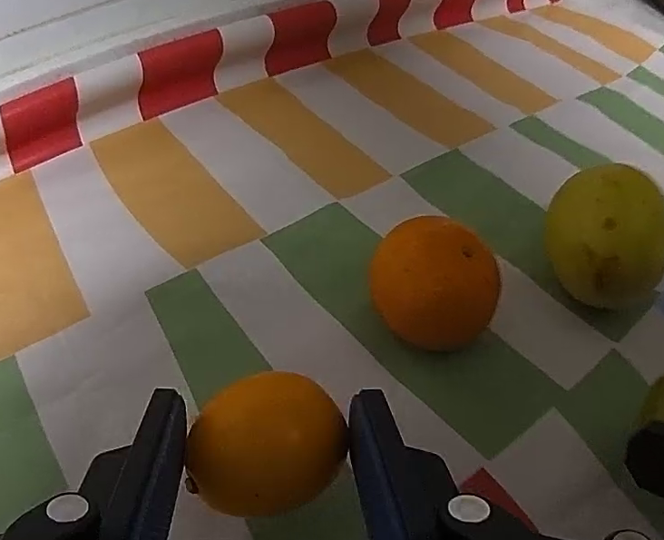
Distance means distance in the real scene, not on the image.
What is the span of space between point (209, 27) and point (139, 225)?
117mm

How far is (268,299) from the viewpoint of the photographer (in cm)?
18.9

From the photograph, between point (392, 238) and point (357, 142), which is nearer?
point (392, 238)

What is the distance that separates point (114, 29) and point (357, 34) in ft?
0.48

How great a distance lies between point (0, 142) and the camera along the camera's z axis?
22.1 centimetres

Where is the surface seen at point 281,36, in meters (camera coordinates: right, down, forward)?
(-0.025, -0.127, 0.285)

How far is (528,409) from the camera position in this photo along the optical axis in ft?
0.53

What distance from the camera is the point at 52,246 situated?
20.4cm

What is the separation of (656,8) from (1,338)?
62.9cm

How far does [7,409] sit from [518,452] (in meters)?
0.16

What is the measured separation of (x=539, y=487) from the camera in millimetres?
143

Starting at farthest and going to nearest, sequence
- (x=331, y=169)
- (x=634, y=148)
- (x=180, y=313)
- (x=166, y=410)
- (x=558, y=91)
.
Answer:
(x=558, y=91), (x=634, y=148), (x=331, y=169), (x=180, y=313), (x=166, y=410)

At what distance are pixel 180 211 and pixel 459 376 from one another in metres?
0.13

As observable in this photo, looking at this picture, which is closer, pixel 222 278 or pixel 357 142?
pixel 222 278

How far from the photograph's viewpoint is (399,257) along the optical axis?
161mm

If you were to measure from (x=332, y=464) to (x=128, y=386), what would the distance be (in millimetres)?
77

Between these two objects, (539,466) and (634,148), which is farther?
(634,148)

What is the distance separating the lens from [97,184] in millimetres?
232

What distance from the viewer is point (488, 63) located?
0.33 metres

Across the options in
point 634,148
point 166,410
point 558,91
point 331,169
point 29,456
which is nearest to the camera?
point 166,410

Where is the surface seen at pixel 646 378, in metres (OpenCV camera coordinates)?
(0.110, 0.037, 0.169)

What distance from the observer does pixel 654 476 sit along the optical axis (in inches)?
4.68

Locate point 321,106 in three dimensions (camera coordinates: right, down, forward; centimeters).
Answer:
(-0.4, -8.4, 27.8)
